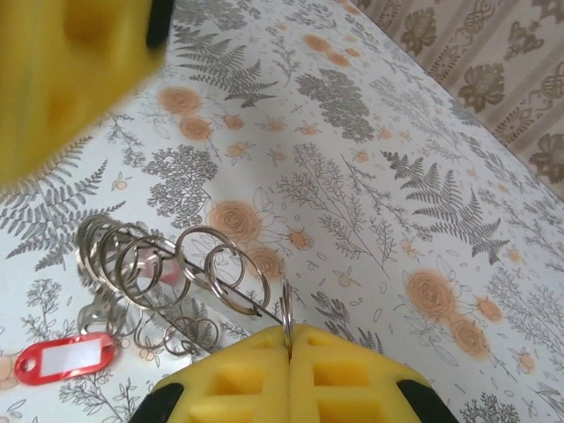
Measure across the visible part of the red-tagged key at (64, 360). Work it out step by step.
Real size: about 2.3 cm
Endpoints: (60, 338), (68, 379)
Apparent size = sqrt((68 - 60)^2 + (379 - 338)^2) = 42 px
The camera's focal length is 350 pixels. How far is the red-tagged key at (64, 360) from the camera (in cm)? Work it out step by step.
Distance = focal length * real size / apparent size = 350 * 2.3 / 42 = 19.2 cm
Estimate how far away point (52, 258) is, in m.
0.220
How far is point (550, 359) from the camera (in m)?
0.282
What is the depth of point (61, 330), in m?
0.199
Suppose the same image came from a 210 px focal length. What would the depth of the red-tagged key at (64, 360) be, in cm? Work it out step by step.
Distance = focal length * real size / apparent size = 210 * 2.3 / 42 = 11.5 cm
